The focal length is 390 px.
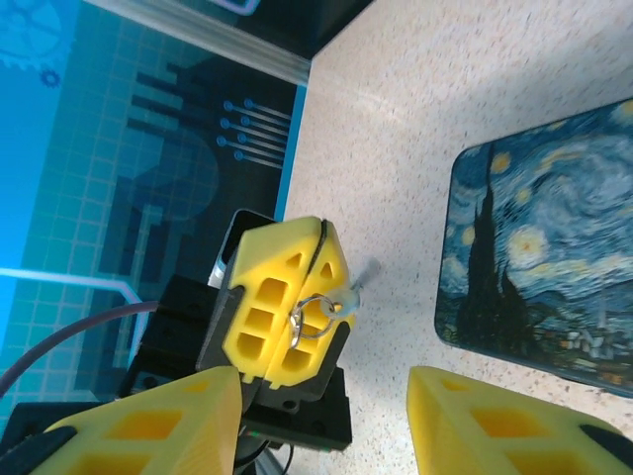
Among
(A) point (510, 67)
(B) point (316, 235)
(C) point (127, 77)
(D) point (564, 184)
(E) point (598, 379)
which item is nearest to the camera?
(B) point (316, 235)

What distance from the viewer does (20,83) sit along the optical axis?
62.5 centimetres

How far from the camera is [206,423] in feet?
0.23

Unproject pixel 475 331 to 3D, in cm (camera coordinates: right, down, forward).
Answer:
(9.1, 5.2, 22.3)

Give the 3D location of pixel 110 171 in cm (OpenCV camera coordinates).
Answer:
(-36.8, -12.4, 68.1)

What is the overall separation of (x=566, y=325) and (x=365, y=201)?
1.093ft

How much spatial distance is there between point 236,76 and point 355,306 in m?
0.75

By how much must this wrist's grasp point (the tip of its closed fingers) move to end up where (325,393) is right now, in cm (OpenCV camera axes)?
(0.2, 3.7, 9.0)

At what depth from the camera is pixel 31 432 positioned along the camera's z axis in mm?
183

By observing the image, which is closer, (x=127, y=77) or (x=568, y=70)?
(x=568, y=70)

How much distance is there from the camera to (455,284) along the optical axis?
0.24m

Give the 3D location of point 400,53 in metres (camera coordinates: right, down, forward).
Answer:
(0.104, -0.238, 0.488)

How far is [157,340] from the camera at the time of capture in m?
0.17

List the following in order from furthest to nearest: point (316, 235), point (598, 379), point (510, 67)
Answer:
point (510, 67)
point (598, 379)
point (316, 235)

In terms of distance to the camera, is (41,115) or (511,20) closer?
(511,20)

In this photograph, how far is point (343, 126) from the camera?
23.26 inches

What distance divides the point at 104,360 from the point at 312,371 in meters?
0.66

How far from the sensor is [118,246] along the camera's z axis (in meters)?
0.69

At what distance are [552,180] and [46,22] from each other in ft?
2.62

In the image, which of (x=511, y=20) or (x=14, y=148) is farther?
(x=14, y=148)

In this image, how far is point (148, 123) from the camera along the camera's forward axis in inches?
27.94

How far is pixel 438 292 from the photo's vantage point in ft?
0.83

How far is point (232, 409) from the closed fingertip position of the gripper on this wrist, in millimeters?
22

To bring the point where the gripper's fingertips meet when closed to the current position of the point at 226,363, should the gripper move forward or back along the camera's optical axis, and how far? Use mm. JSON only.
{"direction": "forward", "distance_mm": 54}

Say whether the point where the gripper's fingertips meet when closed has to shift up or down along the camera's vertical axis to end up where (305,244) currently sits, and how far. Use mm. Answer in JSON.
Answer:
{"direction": "up", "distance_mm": 33}

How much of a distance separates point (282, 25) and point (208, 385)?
0.77 m

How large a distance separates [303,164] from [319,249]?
582 mm
